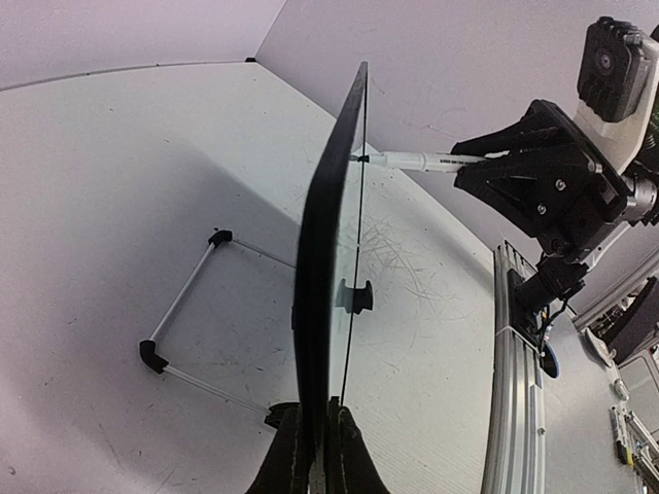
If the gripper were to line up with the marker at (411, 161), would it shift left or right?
Right.

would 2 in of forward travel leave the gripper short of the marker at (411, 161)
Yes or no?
Yes.

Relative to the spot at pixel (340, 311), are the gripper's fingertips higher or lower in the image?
Lower.

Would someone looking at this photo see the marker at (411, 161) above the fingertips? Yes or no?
Yes.

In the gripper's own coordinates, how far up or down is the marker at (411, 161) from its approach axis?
Up: 2.0 in.

